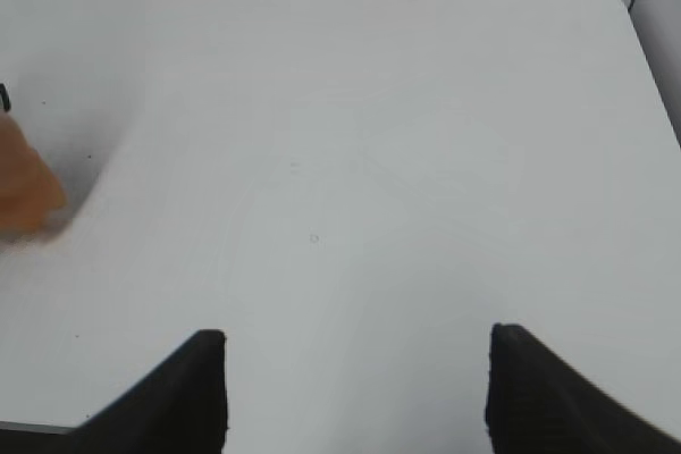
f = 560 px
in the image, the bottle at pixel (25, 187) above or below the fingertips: Above
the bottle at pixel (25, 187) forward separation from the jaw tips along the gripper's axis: 26.4 centimetres
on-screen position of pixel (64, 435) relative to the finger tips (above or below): Below
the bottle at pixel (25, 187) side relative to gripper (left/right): Left
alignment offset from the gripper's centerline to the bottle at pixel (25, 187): Left by 21.8 centimetres, then down by 4.2 centimetres
